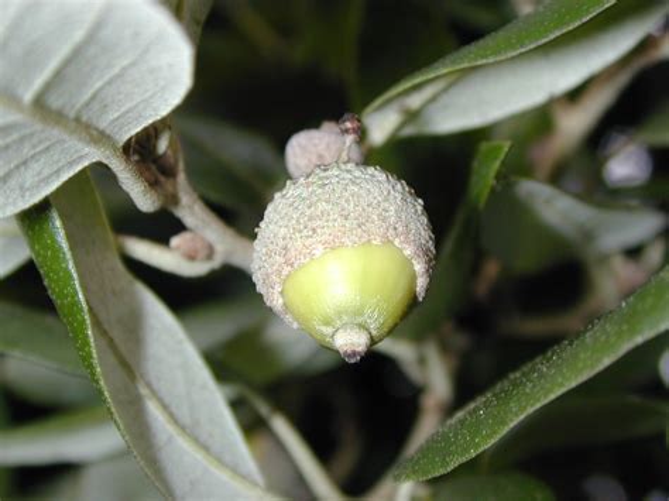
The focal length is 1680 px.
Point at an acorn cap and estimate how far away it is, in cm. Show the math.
Pixel: (339, 225)
Edges: (254, 244), (422, 205)
Size in the image = sqrt((422 - 254)^2 + (244 - 205)^2) = 172 px
True size ≈ 1.2 cm
Distance from the camera = focal length * true size / size in the image = 1680 * 1.2 / 172 = 11.7 cm
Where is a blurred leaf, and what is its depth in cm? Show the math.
Pixel: (457, 247)
Edges: (422, 335), (498, 141)
Size in the image = sqrt((498 - 422)^2 + (335 - 141)^2) = 208 px
True size ≈ 1.7 cm
Distance from the camera = focal length * true size / size in the image = 1680 * 1.7 / 208 = 13.7 cm
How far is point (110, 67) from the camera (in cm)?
10.4
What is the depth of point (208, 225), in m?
0.128
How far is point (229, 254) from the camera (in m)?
0.131
